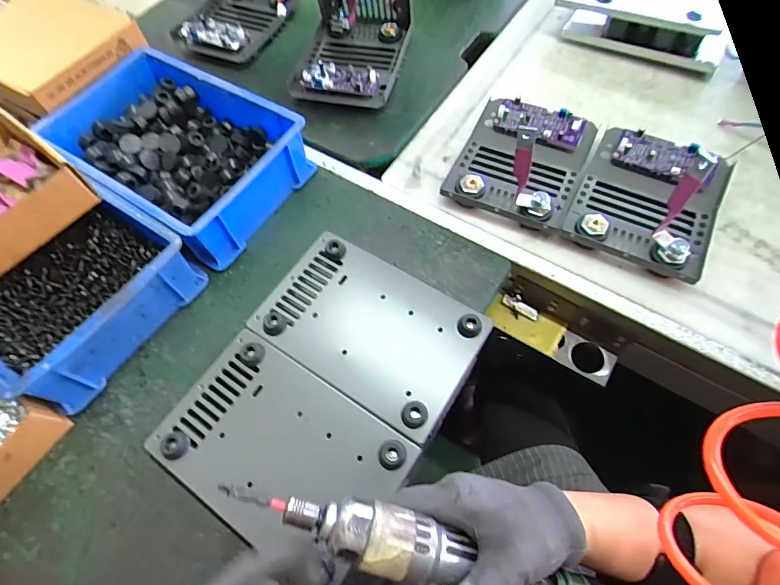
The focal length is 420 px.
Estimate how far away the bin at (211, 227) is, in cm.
54.5
